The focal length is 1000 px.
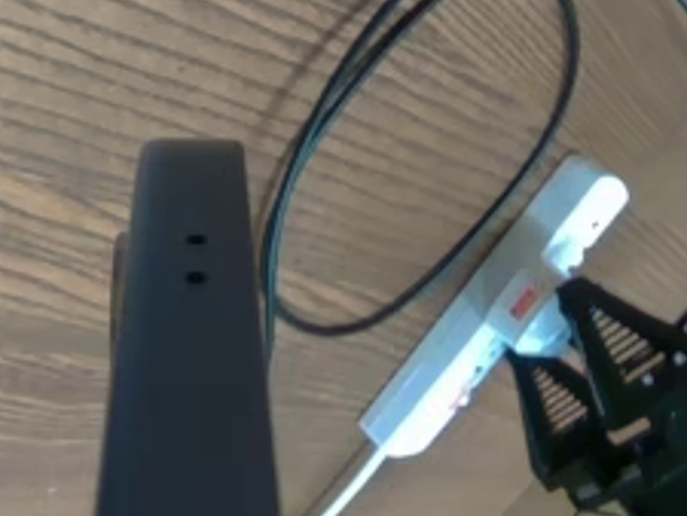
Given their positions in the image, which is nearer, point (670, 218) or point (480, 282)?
point (480, 282)

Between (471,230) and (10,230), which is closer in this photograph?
(10,230)

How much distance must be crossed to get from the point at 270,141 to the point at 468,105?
12.1 centimetres

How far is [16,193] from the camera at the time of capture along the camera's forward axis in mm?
315

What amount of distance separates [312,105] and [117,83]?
98mm

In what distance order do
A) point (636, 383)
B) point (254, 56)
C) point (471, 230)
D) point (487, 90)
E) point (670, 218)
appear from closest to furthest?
point (254, 56)
point (487, 90)
point (636, 383)
point (471, 230)
point (670, 218)

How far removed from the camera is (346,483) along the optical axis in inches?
25.31

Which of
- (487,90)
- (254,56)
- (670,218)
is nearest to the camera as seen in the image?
(254,56)

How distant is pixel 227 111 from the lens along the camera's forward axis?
361 millimetres

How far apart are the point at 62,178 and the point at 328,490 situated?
0.373m

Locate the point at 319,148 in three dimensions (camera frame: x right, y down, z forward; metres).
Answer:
(-0.011, -0.046, 0.413)

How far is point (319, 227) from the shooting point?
0.450m

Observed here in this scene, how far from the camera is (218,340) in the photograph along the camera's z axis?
92 mm

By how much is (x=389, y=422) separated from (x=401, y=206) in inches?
6.61

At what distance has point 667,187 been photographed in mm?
703

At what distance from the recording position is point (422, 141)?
46.5 centimetres

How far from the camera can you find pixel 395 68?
414 mm

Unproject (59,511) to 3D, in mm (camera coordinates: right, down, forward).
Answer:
(-133, 119, 453)

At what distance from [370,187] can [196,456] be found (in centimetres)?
38.0

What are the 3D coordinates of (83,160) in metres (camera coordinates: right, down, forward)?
(-0.088, -0.033, 0.327)

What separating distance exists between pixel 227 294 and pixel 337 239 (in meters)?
0.370

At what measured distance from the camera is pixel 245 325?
3.72 inches

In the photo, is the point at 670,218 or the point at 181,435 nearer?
the point at 181,435
